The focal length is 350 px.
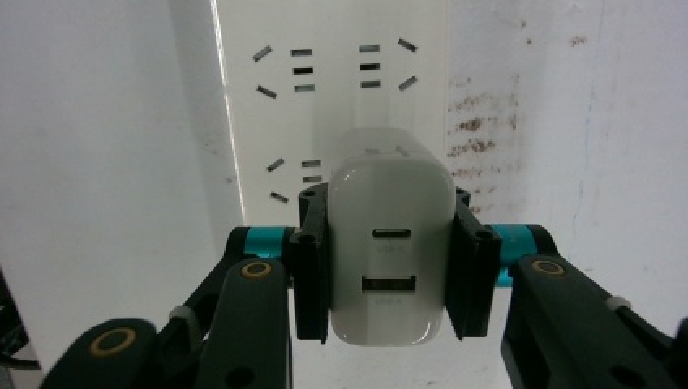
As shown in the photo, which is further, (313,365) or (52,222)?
(313,365)

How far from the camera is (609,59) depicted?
16.6 cm

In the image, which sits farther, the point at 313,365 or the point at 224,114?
the point at 313,365

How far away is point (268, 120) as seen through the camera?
0.447 ft

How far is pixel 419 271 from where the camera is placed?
0.087 m

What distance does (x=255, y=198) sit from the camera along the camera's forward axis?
146 millimetres

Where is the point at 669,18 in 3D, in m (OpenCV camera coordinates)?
(0.150, -0.081, 0.162)

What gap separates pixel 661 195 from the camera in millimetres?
189

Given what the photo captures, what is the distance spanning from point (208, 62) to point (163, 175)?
0.058m

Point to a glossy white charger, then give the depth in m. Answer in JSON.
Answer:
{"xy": [391, 250], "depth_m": 0.085}

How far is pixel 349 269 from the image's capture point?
3.43 inches

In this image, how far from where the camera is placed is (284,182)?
0.144 metres

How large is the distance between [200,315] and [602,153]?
0.200m

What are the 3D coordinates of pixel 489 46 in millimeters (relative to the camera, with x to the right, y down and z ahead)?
(67, -68, 160)

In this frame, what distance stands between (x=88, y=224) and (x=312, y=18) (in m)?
0.147

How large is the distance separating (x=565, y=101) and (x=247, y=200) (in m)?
0.157

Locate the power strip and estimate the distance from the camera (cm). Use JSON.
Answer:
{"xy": [333, 98], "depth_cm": 13.5}

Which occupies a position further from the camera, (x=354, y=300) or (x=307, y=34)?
(x=307, y=34)

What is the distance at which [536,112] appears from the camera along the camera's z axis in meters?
0.171
